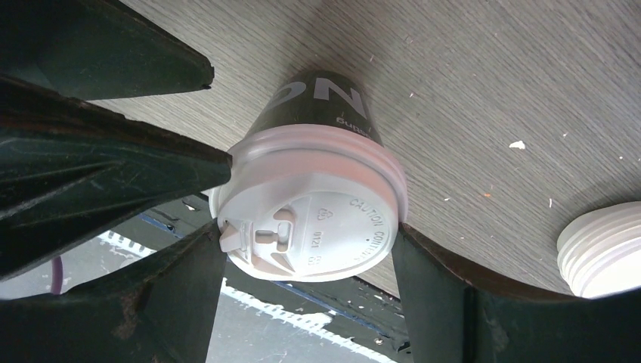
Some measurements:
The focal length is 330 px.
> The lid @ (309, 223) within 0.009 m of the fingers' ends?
no
